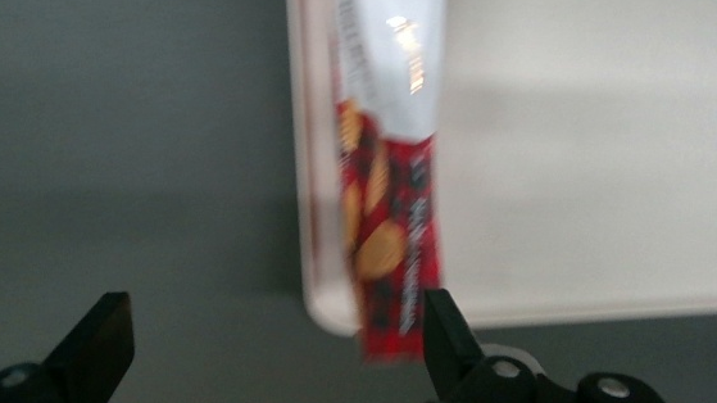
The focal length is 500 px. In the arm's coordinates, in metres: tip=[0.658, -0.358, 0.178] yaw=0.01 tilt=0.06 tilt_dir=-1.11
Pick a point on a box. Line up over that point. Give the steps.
Box: pixel (390, 143)
Going straight down, the gripper lands at: (283, 163)
Gap right in the image: about 0.053 m
Gap up in the image: about 0.031 m
Image right, in the arm's axes = (cos(yaw), sin(yaw)) = (cos(0.01), sin(0.01)) = (1.000, 0.010)
Image up, in the arm's axes = (-sin(yaw), cos(yaw)) = (-0.010, 1.000)
Move = gap right * image right + gap up * image up = 0.053 * (1.000, 0.010) + 0.031 * (-0.010, 1.000) = (0.053, 0.032) m
Goal = tip + move = (0.658, -0.358) + (0.053, 0.032) = (0.711, -0.326) m
Distance to move = sqrt(0.053^2 + 0.032^2) = 0.062 m
Lined up before the move (within 0.02 m)? 0.062 >= 0.02, so no
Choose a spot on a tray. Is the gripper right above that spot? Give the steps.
Tray: pixel (575, 116)
Going straight down, the gripper lands at: (283, 163)
Gap right in the image: about 0.189 m
Gap up in the image: about 0.029 m
Image right, in the arm's axes = (cos(yaw), sin(yaw)) = (cos(0.01), sin(0.01)) = (1.000, 0.010)
Image up, in the arm's axes = (-sin(yaw), cos(yaw)) = (-0.010, 1.000)
Move = gap right * image right + gap up * image up = 0.189 * (1.000, 0.010) + 0.029 * (-0.010, 1.000) = (0.189, 0.031) m
Goal = tip + move = (0.658, -0.358) + (0.189, 0.031) = (0.847, -0.327) m
Distance to move = sqrt(0.189^2 + 0.031^2) = 0.192 m
Lined up (within 0.02 m)? 0.192 >= 0.02, so no
